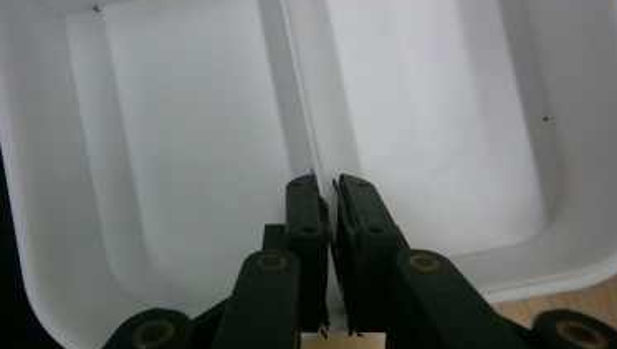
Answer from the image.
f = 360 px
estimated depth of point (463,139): 100 millimeters
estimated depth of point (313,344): 130 millimeters
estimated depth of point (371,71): 102 millimeters
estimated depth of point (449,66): 102 millimeters
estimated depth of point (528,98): 102 millimeters
